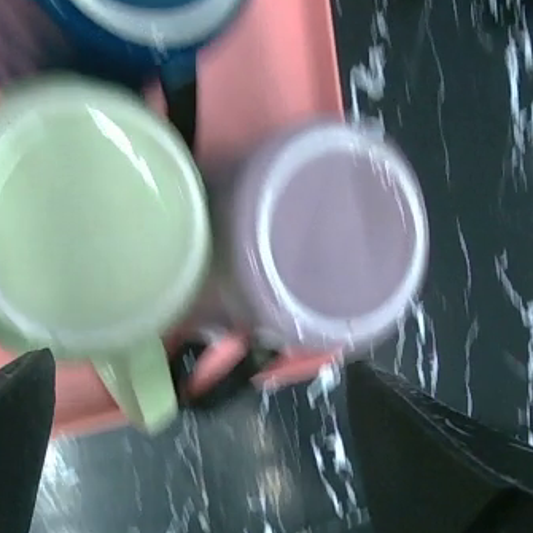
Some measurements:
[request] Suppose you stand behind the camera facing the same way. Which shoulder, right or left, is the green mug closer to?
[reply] Left.
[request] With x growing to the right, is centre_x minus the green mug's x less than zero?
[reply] No.
